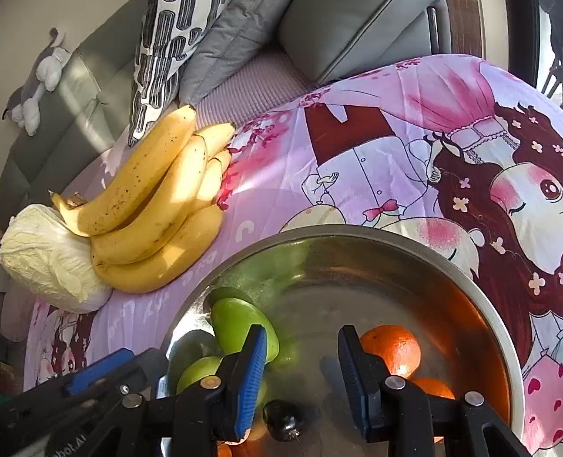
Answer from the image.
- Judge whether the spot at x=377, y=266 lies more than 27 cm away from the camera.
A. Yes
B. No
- B
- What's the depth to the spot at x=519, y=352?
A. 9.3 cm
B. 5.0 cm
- A
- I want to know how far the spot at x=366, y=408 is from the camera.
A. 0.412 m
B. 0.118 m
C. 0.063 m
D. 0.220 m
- C
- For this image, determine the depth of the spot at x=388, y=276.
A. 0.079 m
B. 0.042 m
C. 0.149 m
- C
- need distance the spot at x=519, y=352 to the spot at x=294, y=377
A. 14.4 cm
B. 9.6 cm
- A
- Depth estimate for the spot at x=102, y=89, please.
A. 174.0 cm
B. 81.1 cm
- B
